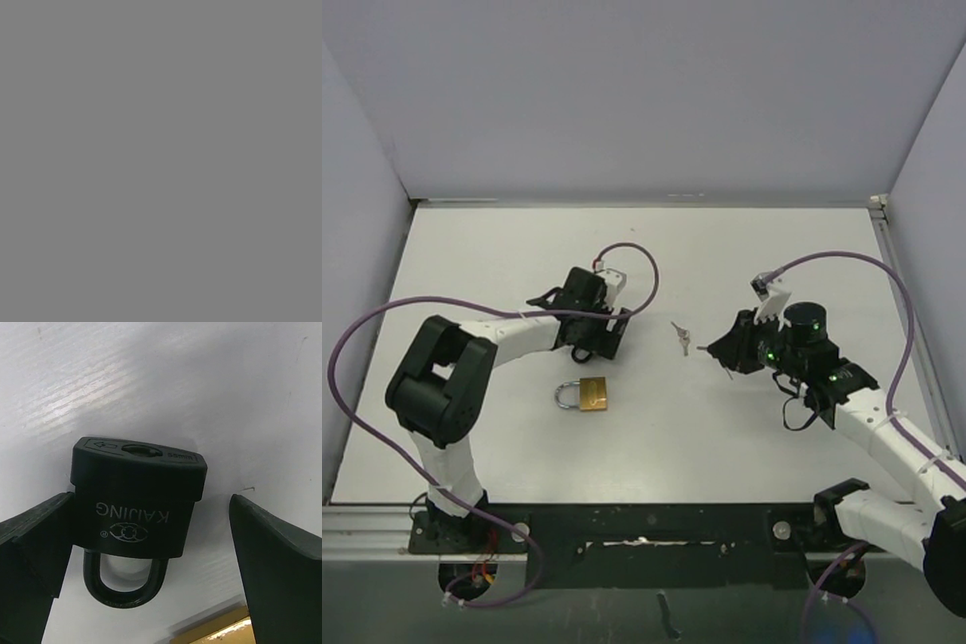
How far is the black padlock seen at (x=138, y=489) from my fingertips in m? Just the number. 0.032
